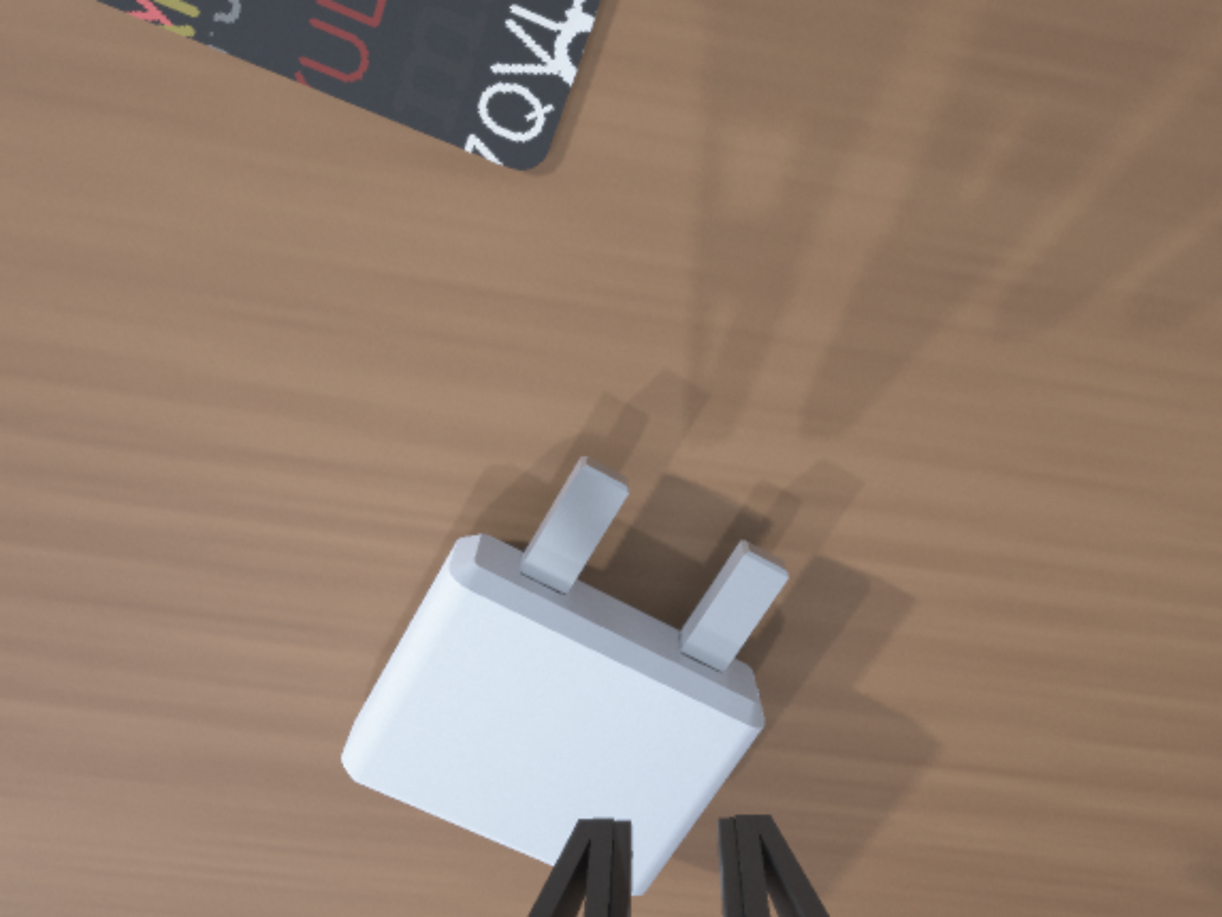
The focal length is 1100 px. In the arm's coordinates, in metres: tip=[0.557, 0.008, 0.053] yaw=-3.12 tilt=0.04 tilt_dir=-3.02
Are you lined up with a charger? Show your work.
Charger: at (564, 692)
Where the gripper would land: (663, 691)
Error right in the picture ≈ -0.012 m
Error up in the picture ≈ 0.000 m
Picture right, in the arm's axes = (cos(yaw), sin(yaw)) = (cos(-3.12), sin(-3.12)) = (-1.000, -0.022)
Picture up, in the arm's axes = (-sin(yaw), cos(yaw)) = (0.022, -1.000)
Move = error right × picture right + error up × picture up = -0.012 × (-1.000, -0.022) + 0.000 × (0.022, -1.000) = (0.012, 0.000) m
New position = tip + move = (0.557, 0.008) + (0.012, 0.000) = (0.569, 0.008) m
Distance to move = √(0.012² + 0.000²) = 0.012 m
Lined up (within 0.02 m)? 0.012 < 0.02, so yes
